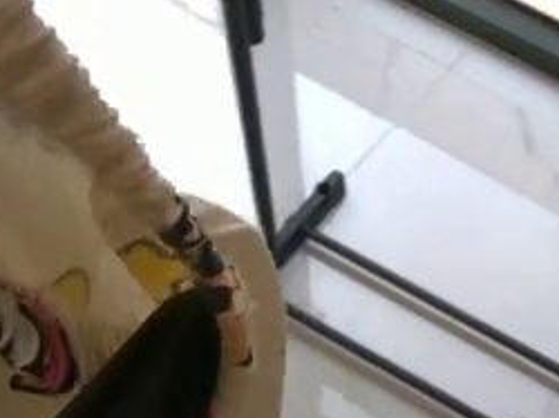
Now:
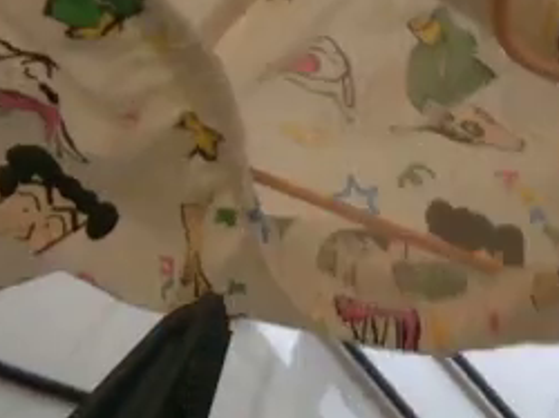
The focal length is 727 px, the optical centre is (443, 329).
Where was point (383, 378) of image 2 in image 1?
[377, 355]
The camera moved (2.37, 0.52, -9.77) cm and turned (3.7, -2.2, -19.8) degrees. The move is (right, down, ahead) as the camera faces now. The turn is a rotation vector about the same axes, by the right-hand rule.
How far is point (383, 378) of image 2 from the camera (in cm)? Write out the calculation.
Match in image 1: (377, 355)
Lens distortion: small
Without the rotation = (377, 355) rotated by (-3.7, 2.2, 19.8) degrees = (391, 382)
Parallax in x = 391 − 383 = 8 px, too small to triangulate
Estimated depth ≈ 115.6 cm
